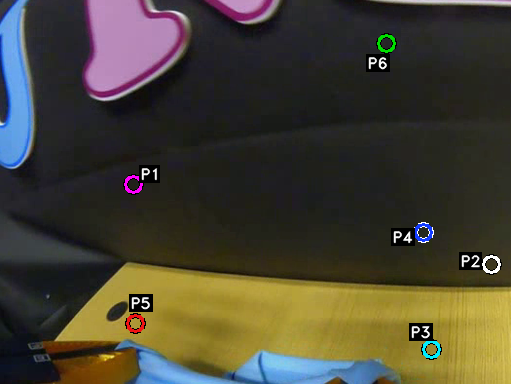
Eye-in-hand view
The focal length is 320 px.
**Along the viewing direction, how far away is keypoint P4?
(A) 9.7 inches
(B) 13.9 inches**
A

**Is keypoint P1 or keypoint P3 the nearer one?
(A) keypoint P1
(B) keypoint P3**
B

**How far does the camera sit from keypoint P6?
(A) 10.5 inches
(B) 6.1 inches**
B

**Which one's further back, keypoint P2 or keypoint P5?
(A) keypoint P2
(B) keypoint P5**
B

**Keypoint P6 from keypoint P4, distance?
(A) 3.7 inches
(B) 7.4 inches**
B

